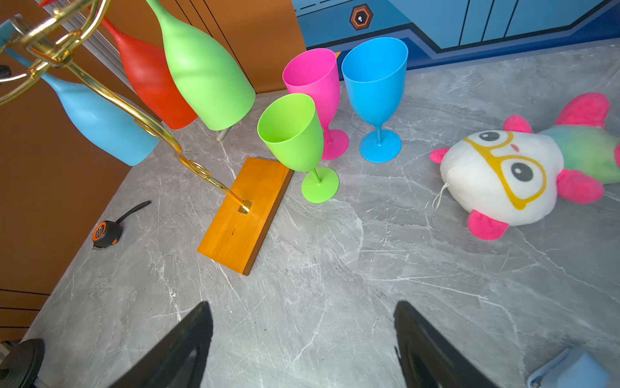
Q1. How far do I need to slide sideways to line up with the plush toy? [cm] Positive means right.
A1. 23.7

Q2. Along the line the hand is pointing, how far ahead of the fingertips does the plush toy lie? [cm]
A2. 16.4

